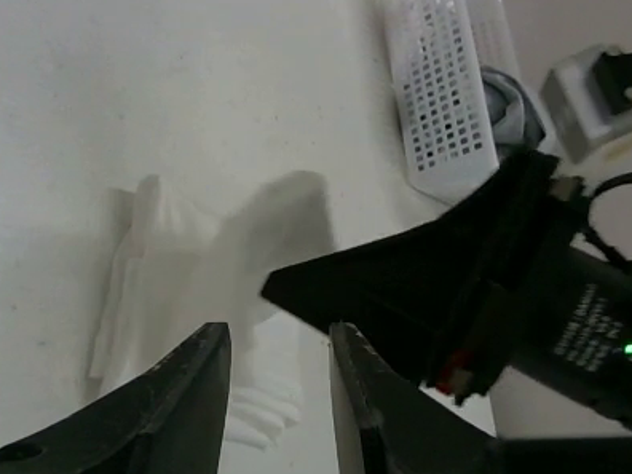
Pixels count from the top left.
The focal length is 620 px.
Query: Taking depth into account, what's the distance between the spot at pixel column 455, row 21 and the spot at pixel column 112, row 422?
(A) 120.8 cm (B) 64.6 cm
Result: B
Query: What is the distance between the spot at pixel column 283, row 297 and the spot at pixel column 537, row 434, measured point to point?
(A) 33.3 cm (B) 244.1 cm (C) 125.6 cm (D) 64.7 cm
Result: D
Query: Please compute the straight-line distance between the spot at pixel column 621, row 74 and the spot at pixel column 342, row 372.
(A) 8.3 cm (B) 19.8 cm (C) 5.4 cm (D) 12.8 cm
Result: B
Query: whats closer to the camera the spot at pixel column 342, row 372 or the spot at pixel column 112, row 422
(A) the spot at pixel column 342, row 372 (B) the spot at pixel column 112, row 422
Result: B
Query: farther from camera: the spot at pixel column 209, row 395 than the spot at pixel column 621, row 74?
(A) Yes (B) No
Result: B
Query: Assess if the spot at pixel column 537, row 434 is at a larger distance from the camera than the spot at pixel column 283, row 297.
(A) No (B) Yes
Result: B
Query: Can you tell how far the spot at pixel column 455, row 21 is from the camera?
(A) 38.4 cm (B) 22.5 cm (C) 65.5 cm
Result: C
